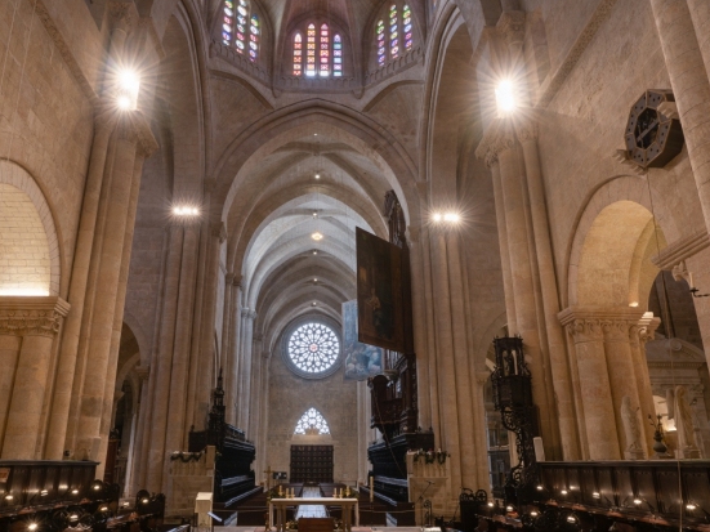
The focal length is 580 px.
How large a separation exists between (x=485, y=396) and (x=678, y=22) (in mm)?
17585

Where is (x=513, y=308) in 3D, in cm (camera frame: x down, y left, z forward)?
(79, -293, 1083)

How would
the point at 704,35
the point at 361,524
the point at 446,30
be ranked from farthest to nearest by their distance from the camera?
the point at 446,30 → the point at 361,524 → the point at 704,35

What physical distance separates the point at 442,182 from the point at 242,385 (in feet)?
48.7

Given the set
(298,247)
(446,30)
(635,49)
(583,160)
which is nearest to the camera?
(635,49)

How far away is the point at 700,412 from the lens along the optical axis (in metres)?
17.3

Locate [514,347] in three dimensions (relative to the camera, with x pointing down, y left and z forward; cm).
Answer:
(141, -277, 1015)

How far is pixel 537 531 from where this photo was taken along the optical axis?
5761mm

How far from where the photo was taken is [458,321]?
56.3 feet

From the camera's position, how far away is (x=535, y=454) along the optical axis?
9395 millimetres

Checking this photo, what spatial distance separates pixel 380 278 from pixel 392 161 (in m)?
4.20

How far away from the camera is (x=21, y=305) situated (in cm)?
862

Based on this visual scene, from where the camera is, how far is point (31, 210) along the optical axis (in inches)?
327

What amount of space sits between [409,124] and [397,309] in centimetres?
635

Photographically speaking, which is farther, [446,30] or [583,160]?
[446,30]

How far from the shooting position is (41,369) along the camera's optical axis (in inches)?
334

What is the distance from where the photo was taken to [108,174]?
10.2 meters

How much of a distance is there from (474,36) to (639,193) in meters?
6.51

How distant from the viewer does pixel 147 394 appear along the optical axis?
53.9 feet

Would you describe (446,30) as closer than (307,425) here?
Yes

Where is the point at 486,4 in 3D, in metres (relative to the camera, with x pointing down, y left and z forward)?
(-5.38, -2.69, 12.00)

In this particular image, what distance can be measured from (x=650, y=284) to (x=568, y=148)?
141 inches

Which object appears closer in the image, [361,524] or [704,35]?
[704,35]
